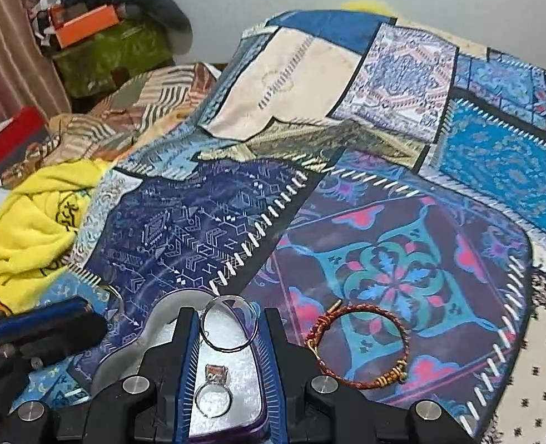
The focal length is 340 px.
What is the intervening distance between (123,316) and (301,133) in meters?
0.336

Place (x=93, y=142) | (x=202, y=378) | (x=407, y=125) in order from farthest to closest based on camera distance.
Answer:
(x=93, y=142) → (x=407, y=125) → (x=202, y=378)

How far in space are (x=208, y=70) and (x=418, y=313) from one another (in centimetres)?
92.3

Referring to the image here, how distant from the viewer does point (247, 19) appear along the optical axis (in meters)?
1.374

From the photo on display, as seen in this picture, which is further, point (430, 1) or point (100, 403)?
point (430, 1)

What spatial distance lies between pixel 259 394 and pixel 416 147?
33.2 centimetres

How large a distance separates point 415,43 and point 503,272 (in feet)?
1.749

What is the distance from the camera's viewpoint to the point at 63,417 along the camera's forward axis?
0.060 meters

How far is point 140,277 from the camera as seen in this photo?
252 millimetres

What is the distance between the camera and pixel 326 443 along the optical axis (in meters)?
0.065

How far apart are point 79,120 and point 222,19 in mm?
935

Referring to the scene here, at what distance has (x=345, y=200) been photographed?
0.275 metres

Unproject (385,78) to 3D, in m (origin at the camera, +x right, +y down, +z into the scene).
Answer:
(0.200, -0.247, 0.539)

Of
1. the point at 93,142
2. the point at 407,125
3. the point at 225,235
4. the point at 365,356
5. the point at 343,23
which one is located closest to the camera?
the point at 365,356

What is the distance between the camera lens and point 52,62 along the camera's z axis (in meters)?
1.367

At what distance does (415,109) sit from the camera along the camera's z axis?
494 mm

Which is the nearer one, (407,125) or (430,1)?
(407,125)

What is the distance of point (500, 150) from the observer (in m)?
0.434

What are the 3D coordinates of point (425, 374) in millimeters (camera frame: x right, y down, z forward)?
(98, 92, 185)

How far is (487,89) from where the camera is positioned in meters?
0.489

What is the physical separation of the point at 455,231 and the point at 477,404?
129 millimetres

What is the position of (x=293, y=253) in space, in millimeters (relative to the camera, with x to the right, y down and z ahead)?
(15, 23, 251)

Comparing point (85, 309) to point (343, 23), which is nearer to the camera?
point (85, 309)
